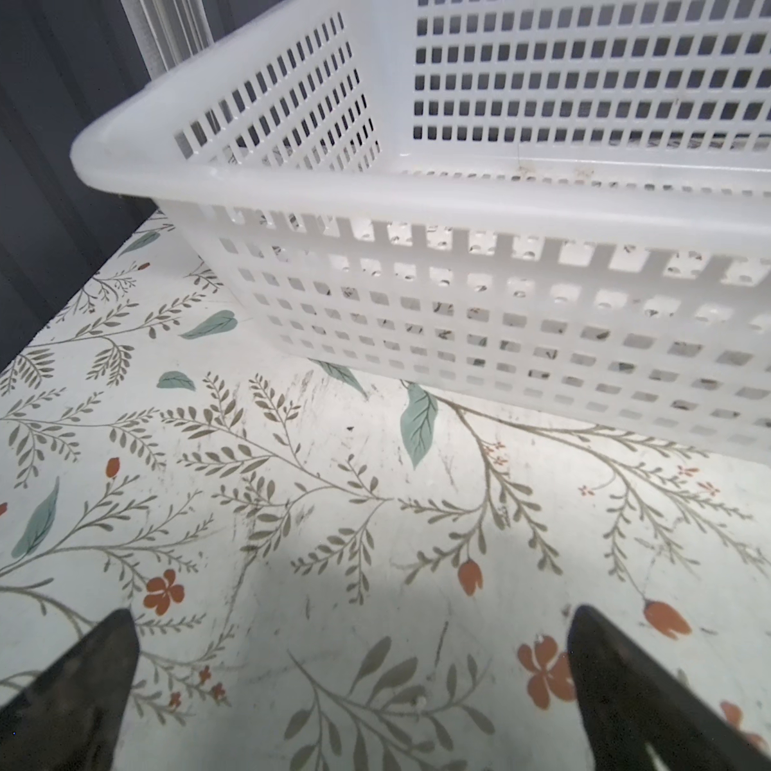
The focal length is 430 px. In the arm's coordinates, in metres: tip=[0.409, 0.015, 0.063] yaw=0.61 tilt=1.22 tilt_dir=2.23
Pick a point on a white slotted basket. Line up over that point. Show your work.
White slotted basket: at (534, 220)
Going straight down, the gripper lands at: (370, 686)
Gap right in the picture ≈ 0.046 m
Gap up in the picture ≈ 0.054 m
Picture right, in the arm's axes = (cos(yaw), sin(yaw)) = (cos(0.61), sin(0.61)) = (0.820, 0.573)
Picture up, in the arm's axes = (-sin(yaw), cos(yaw)) = (-0.573, 0.820)
Move = gap right × picture right + gap up × picture up = 0.046 × (0.820, 0.573) + 0.054 × (-0.573, 0.820) = (0.007, 0.071) m
Goal = tip + move = (0.409, 0.015) + (0.007, 0.071) = (0.416, 0.086) m
Distance to move = √(0.007² + 0.071²) = 0.071 m
Lined up to begin with (within 0.02 m)? 0.071 ≥ 0.02, so no
